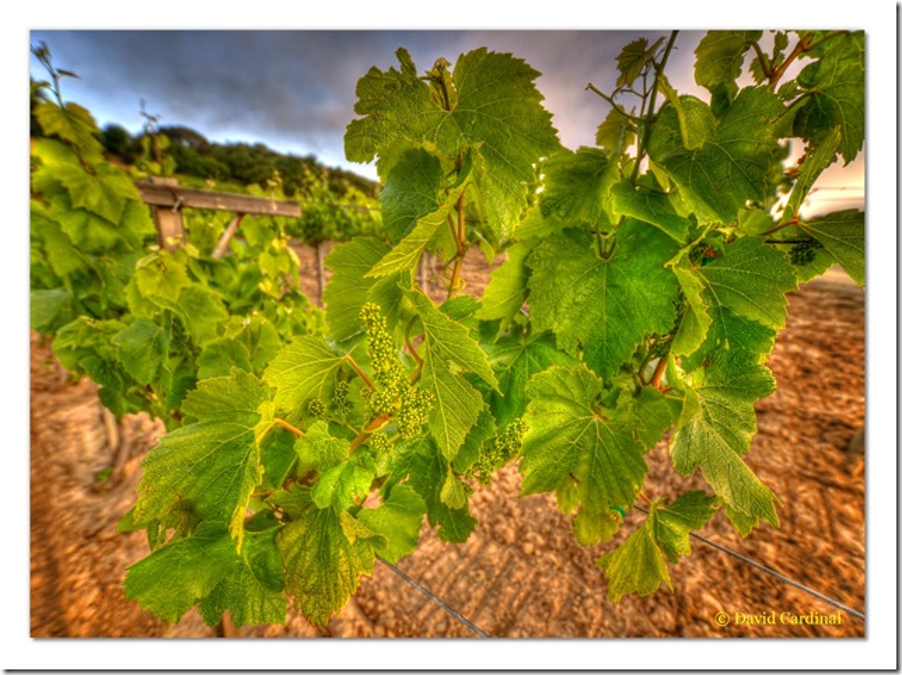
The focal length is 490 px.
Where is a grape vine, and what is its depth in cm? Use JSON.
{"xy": [464, 367], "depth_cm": 38.5}
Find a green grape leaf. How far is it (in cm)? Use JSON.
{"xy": [460, 126], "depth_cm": 37.0}
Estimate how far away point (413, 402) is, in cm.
38.1
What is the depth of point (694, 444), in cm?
42.8
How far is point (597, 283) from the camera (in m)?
0.381
